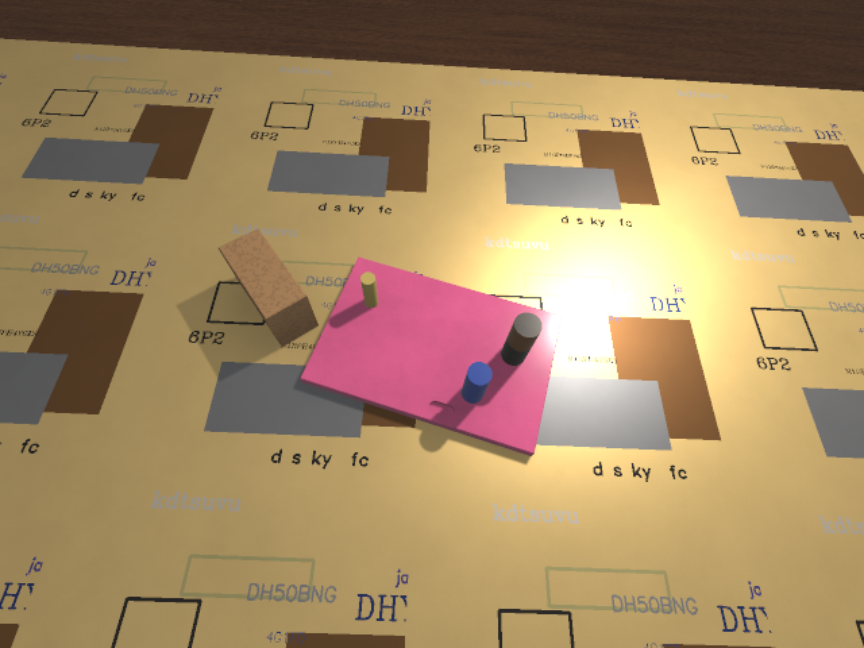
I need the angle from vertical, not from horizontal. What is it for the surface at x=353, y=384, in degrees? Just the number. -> 90
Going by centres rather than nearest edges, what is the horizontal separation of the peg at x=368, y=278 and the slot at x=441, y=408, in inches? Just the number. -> 4
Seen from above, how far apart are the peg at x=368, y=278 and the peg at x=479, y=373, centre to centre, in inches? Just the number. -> 4
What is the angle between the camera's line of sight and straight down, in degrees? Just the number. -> 27
